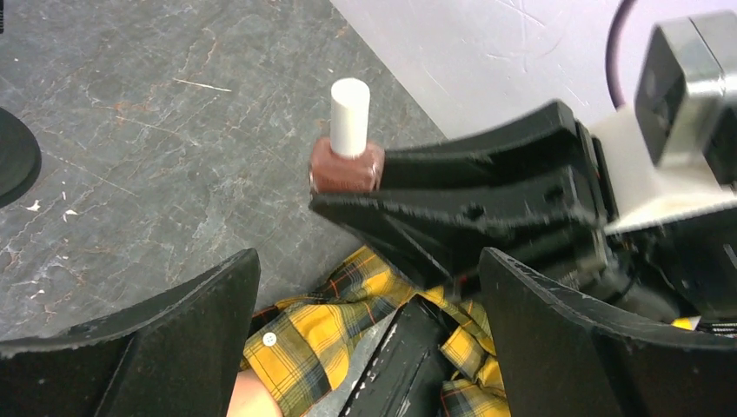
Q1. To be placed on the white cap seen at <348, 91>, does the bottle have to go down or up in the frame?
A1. up

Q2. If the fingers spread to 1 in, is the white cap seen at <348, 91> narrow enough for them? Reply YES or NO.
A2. YES

